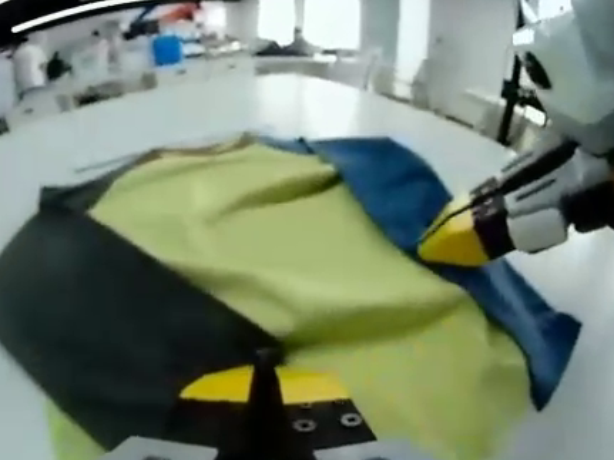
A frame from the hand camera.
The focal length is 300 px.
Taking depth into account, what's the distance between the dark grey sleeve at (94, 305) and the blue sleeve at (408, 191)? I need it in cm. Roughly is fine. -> 23 cm.
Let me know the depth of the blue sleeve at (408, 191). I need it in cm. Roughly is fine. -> 23 cm.
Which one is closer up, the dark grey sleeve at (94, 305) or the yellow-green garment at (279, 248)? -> The dark grey sleeve.
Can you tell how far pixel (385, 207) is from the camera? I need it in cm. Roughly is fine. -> 23 cm.
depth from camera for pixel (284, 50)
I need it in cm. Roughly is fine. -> 237 cm.
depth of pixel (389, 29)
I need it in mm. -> 3440 mm.
